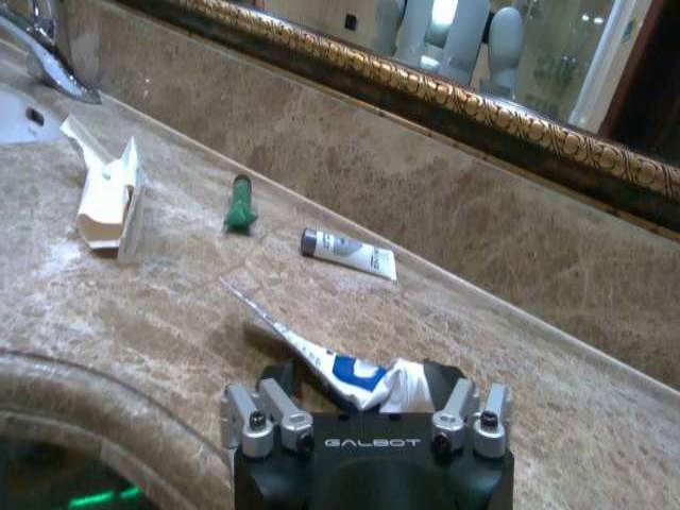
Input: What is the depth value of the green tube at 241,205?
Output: 37.8 cm.
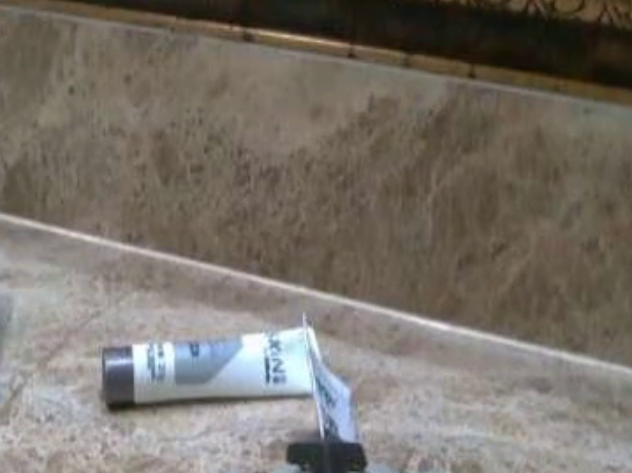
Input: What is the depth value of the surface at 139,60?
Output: 40.2 cm.
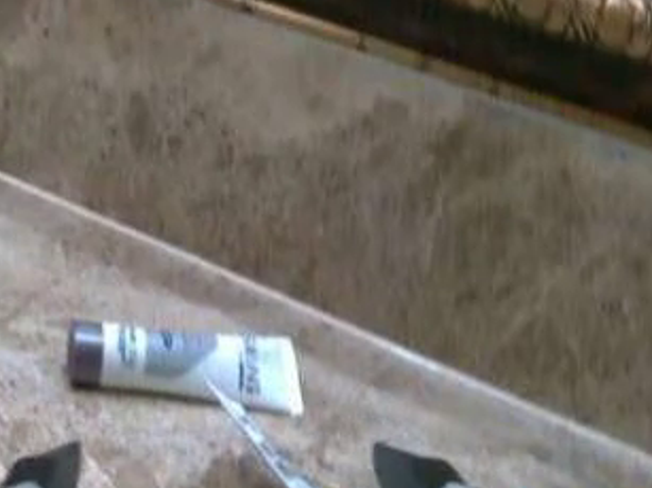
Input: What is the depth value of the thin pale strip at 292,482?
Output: 28.4 cm.
